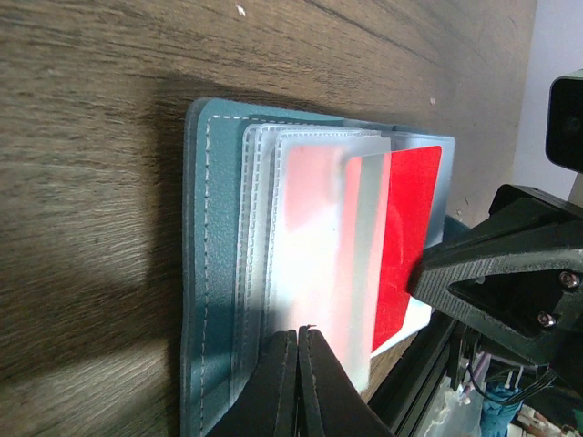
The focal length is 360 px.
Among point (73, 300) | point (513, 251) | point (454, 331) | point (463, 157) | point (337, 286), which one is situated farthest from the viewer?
point (454, 331)

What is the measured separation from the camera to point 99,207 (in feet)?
0.20

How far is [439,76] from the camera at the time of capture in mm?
207

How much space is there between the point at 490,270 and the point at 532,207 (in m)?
0.05

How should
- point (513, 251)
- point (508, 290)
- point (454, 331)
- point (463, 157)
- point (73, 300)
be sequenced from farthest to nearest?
point (454, 331) → point (463, 157) → point (508, 290) → point (513, 251) → point (73, 300)

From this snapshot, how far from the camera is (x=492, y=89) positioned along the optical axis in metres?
0.34

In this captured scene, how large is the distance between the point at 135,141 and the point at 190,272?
0.03 m

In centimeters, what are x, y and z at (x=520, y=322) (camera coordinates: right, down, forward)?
(10.4, 4.7, 16.3)

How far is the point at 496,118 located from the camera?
389 mm

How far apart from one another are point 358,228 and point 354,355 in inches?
1.95

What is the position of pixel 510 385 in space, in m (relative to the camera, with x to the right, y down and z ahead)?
(0.420, 0.320, 0.688)

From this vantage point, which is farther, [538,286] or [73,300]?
[538,286]

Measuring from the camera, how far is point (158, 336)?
7.6cm

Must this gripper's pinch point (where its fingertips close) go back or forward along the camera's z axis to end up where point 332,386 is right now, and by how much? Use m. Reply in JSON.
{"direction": "back", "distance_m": 0.032}

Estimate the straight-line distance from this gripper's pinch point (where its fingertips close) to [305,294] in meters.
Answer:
0.01

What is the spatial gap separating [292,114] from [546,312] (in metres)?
0.14

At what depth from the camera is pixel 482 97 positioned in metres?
0.31

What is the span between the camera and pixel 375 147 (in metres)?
0.11

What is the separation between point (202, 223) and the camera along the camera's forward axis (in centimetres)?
7.4

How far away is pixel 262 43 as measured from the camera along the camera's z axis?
8.9 cm

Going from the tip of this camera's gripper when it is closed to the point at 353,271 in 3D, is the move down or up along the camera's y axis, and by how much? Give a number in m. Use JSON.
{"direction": "up", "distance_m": 0.018}

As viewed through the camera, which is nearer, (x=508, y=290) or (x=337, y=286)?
(x=337, y=286)

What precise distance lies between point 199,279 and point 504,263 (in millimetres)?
125

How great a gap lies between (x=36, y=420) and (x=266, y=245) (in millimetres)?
53

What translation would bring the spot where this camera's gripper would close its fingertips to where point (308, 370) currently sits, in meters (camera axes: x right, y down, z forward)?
(0.002, -0.005, -0.025)

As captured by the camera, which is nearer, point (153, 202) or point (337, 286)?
point (153, 202)

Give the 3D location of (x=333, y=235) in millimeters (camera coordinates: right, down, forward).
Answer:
(11, 4, 106)
